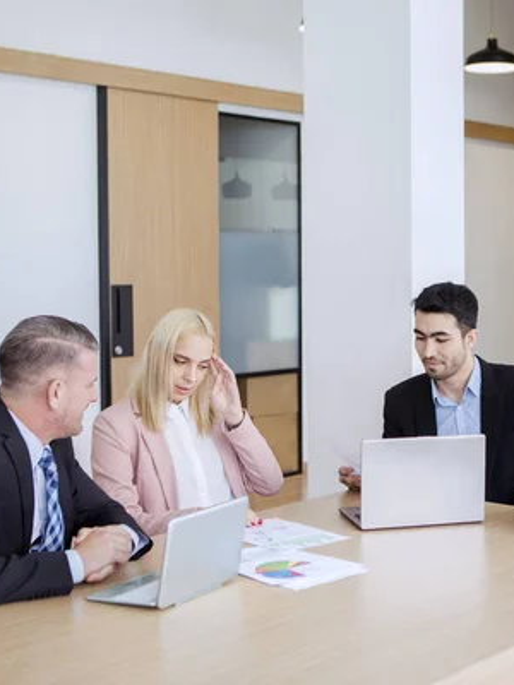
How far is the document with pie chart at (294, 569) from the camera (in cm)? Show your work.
Endpoints: (242, 549), (364, 572)
Physical size ≈ 28.4 cm
Size in pixels = √((364 − 242)² + (572 − 549)²) = 124 px
Focal length ≈ 1230 px
Depth = focal length × physical size ÷ size in pixels = 1230 × 28.4 ÷ 124 = 281.7 cm
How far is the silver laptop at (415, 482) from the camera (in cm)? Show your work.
Endpoints: (346, 512), (485, 507)
Physical size ≈ 36.3 cm
Size in pixels = √((485 − 346)² + (512 − 507)²) = 139 px
Depth = focal length × physical size ÷ size in pixels = 1230 × 36.3 ÷ 139 = 321.2 cm
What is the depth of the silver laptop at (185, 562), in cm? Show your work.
Endpoints: (87, 598), (244, 533)
Physical size ≈ 35.2 cm
Size in pixels = √((244 − 87)² + (598 − 533)²) = 170 px
Depth = focal length × physical size ÷ size in pixels = 1230 × 35.2 ÷ 170 = 254.7 cm
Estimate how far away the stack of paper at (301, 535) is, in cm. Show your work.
Endpoints: (244, 533), (346, 536)
Physical size ≈ 26.2 cm
Size in pixels = √((346 − 244)² + (536 − 533)²) = 102 px
Depth = focal length × physical size ÷ size in pixels = 1230 × 26.2 ÷ 102 = 315.9 cm
